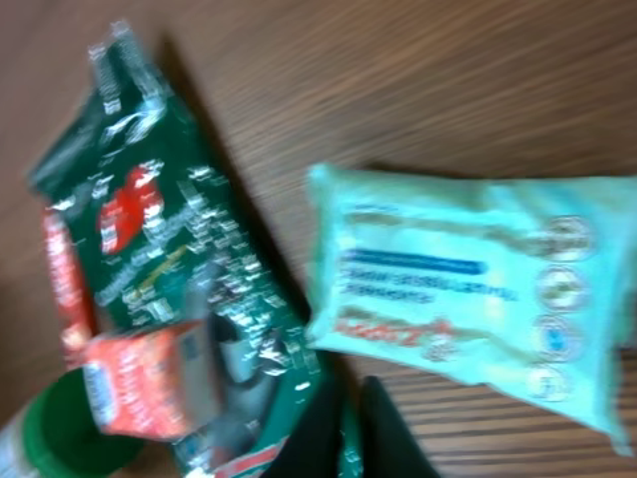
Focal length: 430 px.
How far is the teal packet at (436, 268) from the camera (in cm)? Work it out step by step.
Actual size ≈ 11.7 cm
Edges: (316, 243), (634, 309)
Apparent size = sqrt((634 - 316)^2 + (309 - 243)^2) = 325 px
Depth = focal length * actual size / apparent size = 430 * 11.7 / 325 = 15.5 cm
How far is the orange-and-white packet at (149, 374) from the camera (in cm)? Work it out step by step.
Actual size ≈ 5.5 cm
Edges: (143, 333), (161, 440)
Apparent size = sqrt((161 - 143)^2 + (440 - 333)^2) = 109 px
Depth = focal length * actual size / apparent size = 430 * 5.5 / 109 = 21.7 cm
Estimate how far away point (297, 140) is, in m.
0.205
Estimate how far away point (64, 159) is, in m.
0.275
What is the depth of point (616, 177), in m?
0.143
